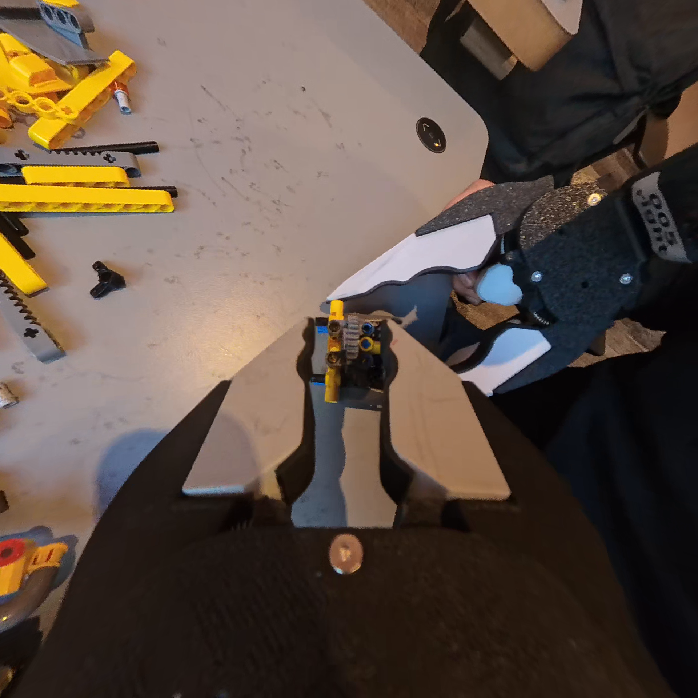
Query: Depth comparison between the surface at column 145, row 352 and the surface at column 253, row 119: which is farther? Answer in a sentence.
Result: The surface at column 253, row 119 is further.
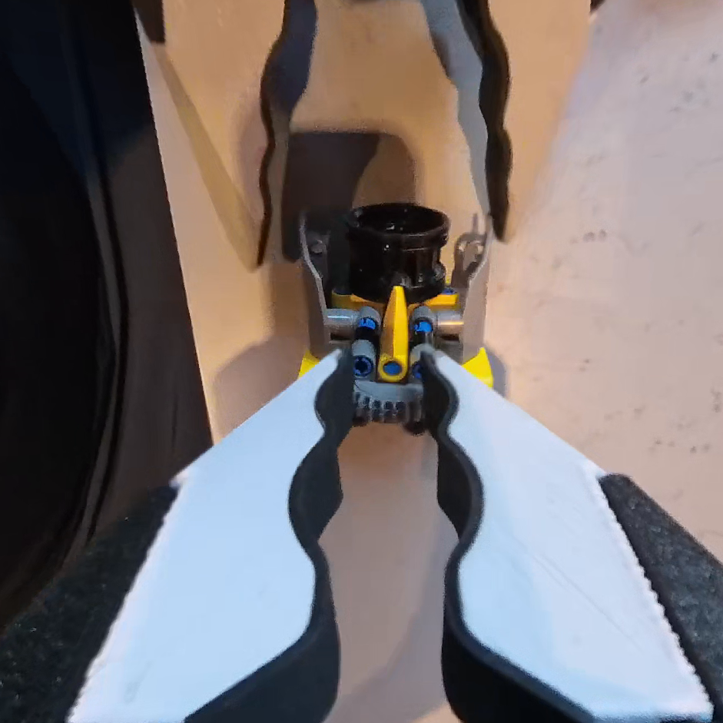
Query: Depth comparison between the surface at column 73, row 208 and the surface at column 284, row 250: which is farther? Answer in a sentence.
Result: The surface at column 73, row 208 is further.
